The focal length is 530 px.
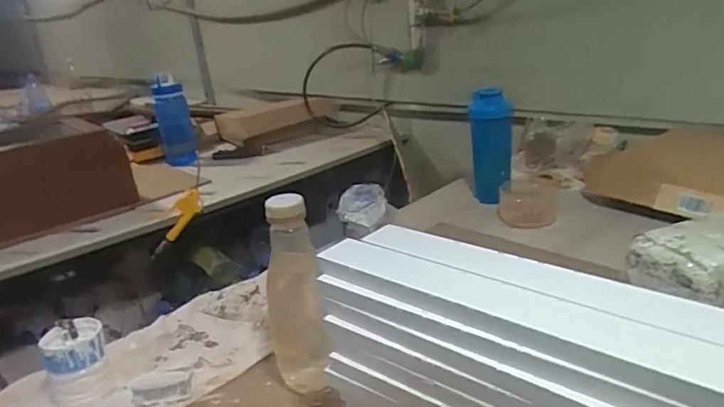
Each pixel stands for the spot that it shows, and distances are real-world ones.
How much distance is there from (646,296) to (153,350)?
2.082ft

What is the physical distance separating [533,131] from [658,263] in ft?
2.244

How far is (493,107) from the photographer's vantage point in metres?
0.991

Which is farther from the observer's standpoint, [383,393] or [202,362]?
[202,362]

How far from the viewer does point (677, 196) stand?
34.52 inches

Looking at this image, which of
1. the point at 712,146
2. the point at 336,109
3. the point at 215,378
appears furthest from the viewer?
the point at 336,109

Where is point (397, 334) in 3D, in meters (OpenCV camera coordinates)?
(0.026, 0.097, 0.395)

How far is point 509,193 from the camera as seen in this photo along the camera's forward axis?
3.373ft

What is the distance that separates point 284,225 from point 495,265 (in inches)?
9.41

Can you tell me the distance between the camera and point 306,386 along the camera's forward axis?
2.026ft

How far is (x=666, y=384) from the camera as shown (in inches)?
10.77

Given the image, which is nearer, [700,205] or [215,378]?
[215,378]

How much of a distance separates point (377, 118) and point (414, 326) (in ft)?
5.219

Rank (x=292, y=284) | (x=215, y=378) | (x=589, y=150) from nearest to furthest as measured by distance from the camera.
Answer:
(x=292, y=284), (x=215, y=378), (x=589, y=150)

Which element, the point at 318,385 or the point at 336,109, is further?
the point at 336,109

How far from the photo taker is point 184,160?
195.2cm

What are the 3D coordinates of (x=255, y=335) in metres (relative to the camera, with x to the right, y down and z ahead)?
(-0.145, 0.180, 0.726)

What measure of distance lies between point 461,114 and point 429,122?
192mm

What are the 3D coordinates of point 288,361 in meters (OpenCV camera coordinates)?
(-0.089, 0.192, 0.646)

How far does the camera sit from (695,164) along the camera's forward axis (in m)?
1.003

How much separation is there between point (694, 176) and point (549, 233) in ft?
1.024

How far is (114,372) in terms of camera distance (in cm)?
68.8

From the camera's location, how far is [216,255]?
1.713m
